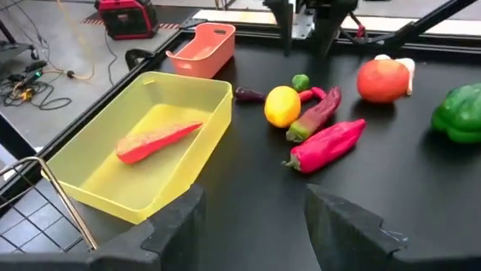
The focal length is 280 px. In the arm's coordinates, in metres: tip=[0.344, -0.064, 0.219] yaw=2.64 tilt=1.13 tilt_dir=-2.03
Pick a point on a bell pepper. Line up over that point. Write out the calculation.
Bell pepper: pixel (474, 112)
Going straight down, the gripper lands: below the image
Offset right in the image ≈ 0.291 m
Offset up in the image ≈ 0.216 m
Image right, in the arm's axes = (cos(yaw), sin(yaw)) = (cos(2.64), sin(2.64)) = (-0.877, 0.481)
Image up, in the arm's axes = (-sin(yaw), cos(yaw)) = (-0.481, -0.877)
Move = offset right × image right + offset up × image up = 0.291 × (-0.877, 0.481) + 0.216 × (-0.481, -0.877) = (-0.359, -0.049) m
Target = tip + move = (0.344, -0.064) + (-0.359, -0.049) = (-0.015, -0.113) m
Length of the move = √((-0.359)² + (-0.049)²) = 0.362 m
Already lined up (within 0.02 m)? 0.362 ≥ 0.02, so no
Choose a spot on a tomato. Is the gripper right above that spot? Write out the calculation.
Tomato: pixel (381, 79)
Going straight down, the gripper lands: below the image
Offset right in the image ≈ 0.212 m
Offset up in the image ≈ 0.314 m
Image right, in the arm's axes = (cos(yaw), sin(yaw)) = (cos(2.64), sin(2.64)) = (-0.877, 0.481)
Image up, in the arm's axes = (-sin(yaw), cos(yaw)) = (-0.481, -0.877)
Move = offset right × image right + offset up × image up = 0.212 × (-0.877, 0.481) + 0.314 × (-0.481, -0.877) = (-0.337, -0.173) m
Target = tip + move = (0.344, -0.064) + (-0.337, -0.173) = (0.007, -0.237) m
Length of the move = √((-0.337)² + (-0.173)²) = 0.379 m
Lined up (within 0.02 m)? 0.379 ≥ 0.02, so no
